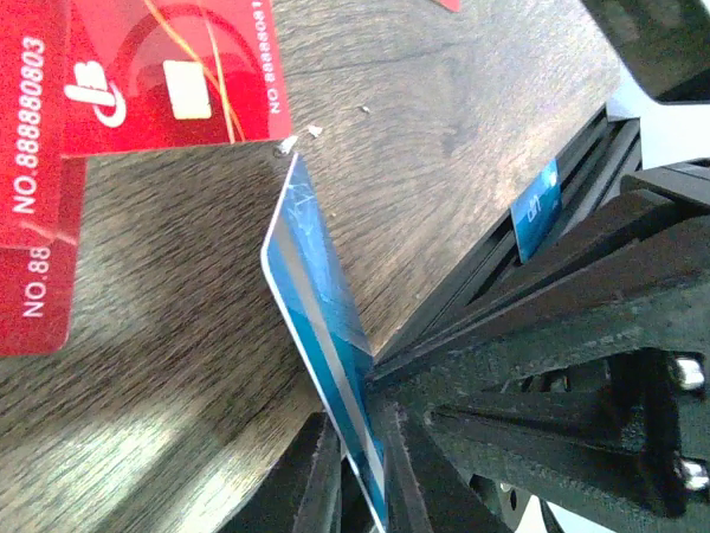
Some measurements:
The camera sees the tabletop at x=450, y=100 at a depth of 17.5 centimetres.
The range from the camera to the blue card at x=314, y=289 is 9.9 centimetres.
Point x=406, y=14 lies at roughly 15.2 centimetres from the camera.
